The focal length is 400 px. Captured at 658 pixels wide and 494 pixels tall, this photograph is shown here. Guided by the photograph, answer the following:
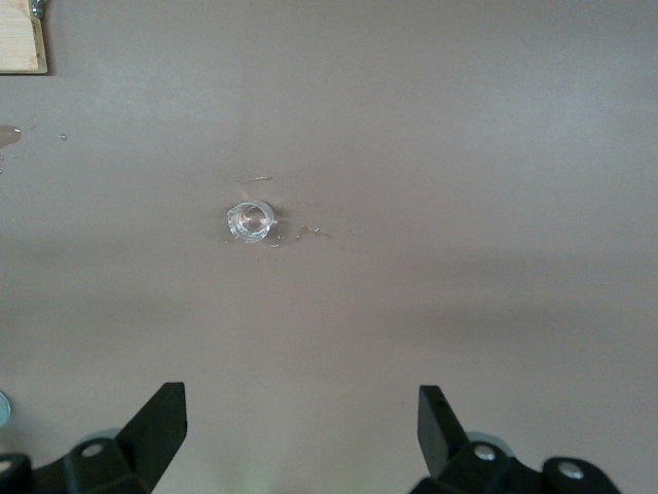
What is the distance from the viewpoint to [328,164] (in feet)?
1.709

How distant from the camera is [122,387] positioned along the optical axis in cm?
59.1

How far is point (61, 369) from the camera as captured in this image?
0.584 m

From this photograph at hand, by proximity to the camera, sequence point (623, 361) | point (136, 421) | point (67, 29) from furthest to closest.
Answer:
point (623, 361) > point (67, 29) > point (136, 421)

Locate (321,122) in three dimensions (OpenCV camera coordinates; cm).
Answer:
(-1.3, -16.1, 51.0)

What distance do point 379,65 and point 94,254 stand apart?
0.459 metres

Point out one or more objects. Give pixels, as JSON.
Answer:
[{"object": "glass", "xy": [249, 221]}]

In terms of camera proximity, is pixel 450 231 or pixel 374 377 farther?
pixel 374 377

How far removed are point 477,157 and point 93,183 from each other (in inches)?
20.07

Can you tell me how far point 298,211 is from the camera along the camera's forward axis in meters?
0.535

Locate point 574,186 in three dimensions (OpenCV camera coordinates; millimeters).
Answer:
(325, -83, 528)

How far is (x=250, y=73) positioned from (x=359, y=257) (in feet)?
0.905

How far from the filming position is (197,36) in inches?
19.16

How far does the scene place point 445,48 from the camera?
491mm

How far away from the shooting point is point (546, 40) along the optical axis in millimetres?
489

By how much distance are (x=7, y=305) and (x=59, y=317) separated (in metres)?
0.073

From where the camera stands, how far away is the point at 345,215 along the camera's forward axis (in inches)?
21.10

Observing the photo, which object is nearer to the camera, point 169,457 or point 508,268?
point 169,457
